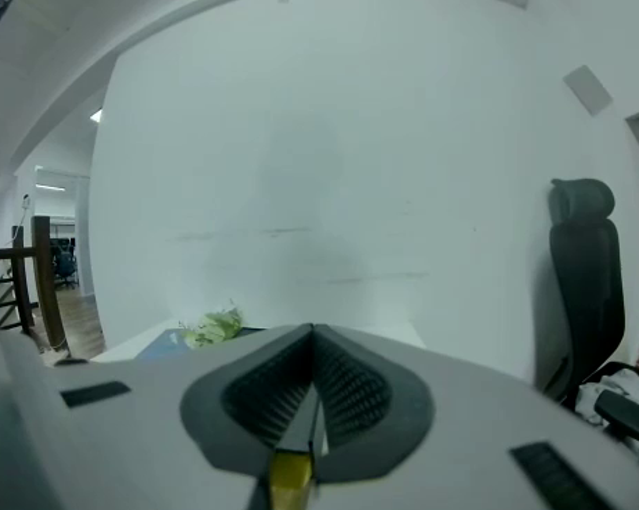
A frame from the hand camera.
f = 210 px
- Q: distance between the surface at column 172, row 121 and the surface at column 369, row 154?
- 70 centimetres.
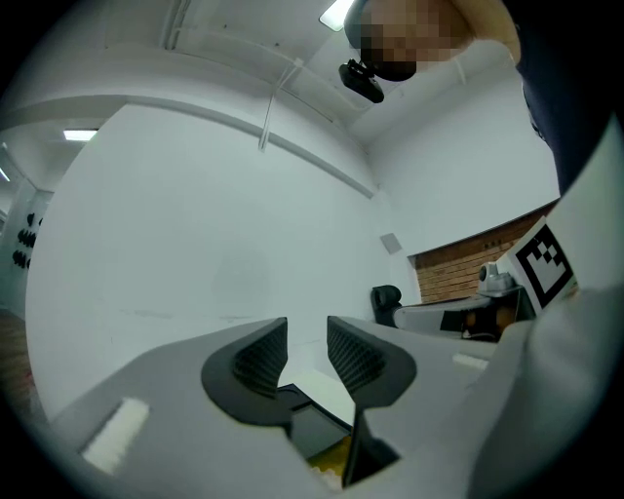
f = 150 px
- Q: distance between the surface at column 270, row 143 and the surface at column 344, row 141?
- 112 centimetres.
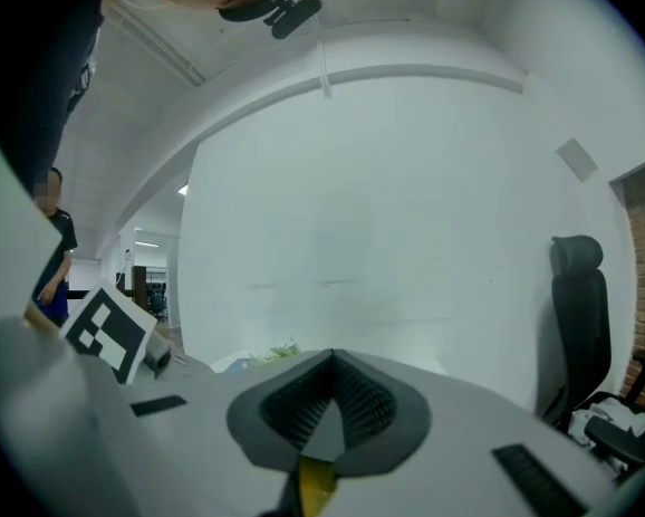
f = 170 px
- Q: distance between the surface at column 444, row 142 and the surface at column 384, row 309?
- 69 centimetres.
